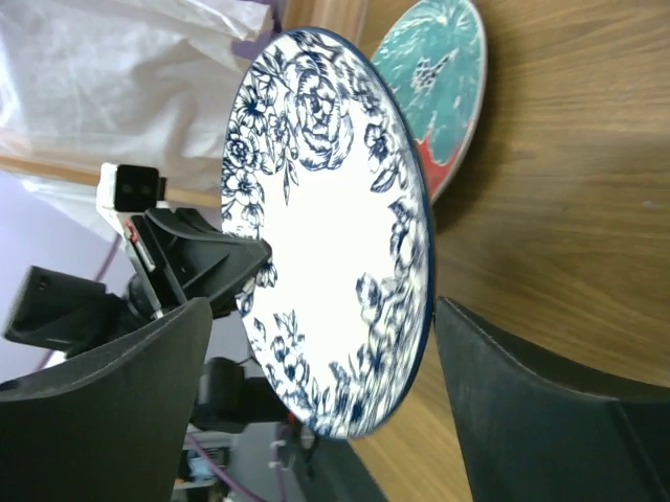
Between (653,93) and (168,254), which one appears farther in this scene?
(168,254)

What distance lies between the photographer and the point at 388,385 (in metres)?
0.18

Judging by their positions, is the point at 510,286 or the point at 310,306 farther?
the point at 510,286

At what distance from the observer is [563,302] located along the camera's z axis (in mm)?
244

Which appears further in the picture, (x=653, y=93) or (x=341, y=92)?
(x=653, y=93)

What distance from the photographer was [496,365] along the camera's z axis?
9.1 cm

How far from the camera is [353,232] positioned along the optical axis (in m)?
0.21

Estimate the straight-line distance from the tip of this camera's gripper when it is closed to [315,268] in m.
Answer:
0.10

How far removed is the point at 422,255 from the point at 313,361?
0.13m

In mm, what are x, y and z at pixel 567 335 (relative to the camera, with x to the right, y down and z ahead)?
(135, 48, 239)

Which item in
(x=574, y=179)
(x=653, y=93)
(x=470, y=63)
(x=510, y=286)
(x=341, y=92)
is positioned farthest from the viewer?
(x=470, y=63)

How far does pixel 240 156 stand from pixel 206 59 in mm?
233

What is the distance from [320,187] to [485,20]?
0.23 m

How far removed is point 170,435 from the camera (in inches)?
4.44

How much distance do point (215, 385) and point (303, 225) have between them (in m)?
0.35

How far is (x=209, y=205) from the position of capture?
63.2 cm

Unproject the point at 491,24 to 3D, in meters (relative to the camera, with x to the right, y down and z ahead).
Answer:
(0.124, -0.184, 0.327)

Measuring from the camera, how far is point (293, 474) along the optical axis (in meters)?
0.55

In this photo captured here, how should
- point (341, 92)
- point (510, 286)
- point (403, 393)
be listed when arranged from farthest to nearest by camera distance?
1. point (510, 286)
2. point (341, 92)
3. point (403, 393)

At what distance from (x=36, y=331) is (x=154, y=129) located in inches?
11.94

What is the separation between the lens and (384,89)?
0.495 ft

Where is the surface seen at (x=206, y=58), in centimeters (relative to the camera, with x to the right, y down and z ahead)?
(-14.5, -21.6, 45.1)

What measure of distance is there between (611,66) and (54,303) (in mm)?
423

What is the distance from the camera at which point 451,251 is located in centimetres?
33.6

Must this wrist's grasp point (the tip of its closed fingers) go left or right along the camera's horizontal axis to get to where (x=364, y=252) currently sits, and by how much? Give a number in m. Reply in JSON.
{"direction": "right", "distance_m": 0.019}

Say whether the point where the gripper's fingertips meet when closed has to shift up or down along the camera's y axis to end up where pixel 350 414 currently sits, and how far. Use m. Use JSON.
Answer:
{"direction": "down", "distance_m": 0.063}

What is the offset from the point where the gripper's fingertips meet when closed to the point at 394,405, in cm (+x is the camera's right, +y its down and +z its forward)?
(3.0, 4.4, 2.2)
